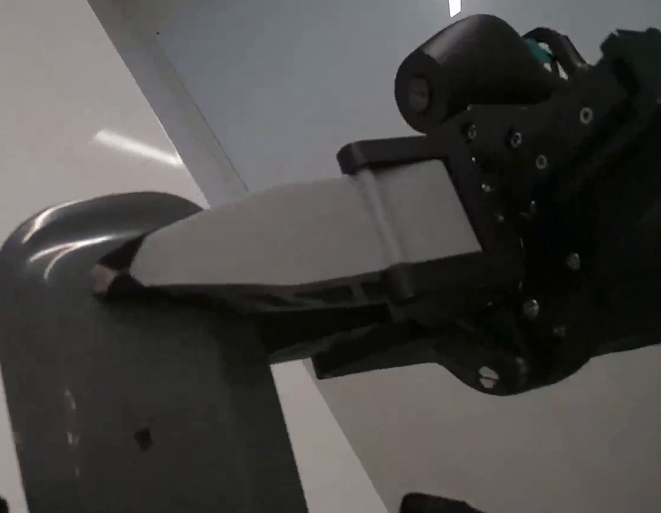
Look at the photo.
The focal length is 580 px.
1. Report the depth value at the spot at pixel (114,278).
Around 4.6 inches.
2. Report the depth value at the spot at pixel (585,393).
Around 72.5 inches.
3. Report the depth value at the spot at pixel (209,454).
Around 4.6 inches.
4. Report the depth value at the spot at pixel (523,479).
Around 74.2 inches.
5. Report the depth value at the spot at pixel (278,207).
Around 5.0 inches.
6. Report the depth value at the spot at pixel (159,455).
Around 4.4 inches.
